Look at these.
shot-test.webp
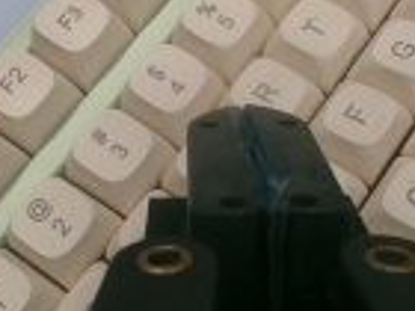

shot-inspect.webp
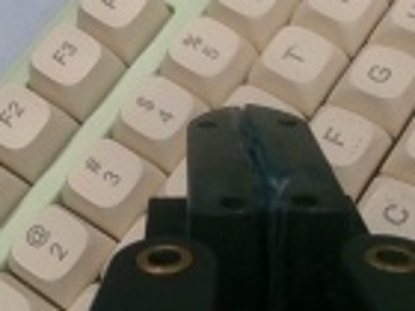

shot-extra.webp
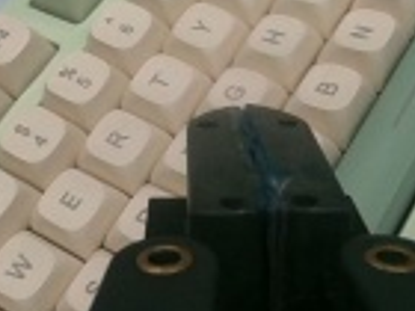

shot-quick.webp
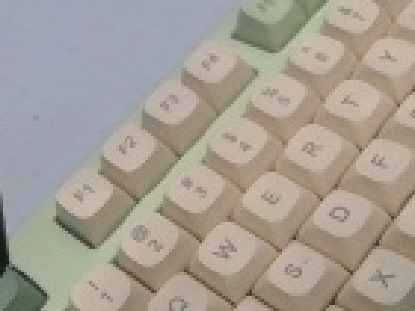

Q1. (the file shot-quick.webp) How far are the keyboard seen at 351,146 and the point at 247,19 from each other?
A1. 2.4 inches.

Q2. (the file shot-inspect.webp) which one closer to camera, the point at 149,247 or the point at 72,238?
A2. The point at 149,247.

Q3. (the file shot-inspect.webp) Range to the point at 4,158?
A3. 5.8 inches.

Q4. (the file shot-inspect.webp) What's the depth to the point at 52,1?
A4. 8.6 inches.

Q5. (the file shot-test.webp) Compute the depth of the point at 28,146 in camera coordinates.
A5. 5.5 inches.

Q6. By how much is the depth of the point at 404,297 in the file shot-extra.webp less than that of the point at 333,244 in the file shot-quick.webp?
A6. 3.4 inches.

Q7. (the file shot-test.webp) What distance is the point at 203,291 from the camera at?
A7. 2.8 inches.

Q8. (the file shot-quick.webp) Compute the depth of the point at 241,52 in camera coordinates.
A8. 8.5 inches.

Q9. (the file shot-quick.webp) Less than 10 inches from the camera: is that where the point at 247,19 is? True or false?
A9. True.

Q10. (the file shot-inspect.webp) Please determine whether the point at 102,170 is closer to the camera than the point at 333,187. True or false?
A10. False.

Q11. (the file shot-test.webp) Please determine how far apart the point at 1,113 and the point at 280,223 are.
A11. 3.0 inches.

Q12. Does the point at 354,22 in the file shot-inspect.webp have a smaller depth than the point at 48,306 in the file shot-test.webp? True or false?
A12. False.

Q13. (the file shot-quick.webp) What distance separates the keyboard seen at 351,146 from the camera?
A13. 7.0 inches.

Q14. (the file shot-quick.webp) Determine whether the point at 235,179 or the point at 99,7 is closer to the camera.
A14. The point at 235,179.

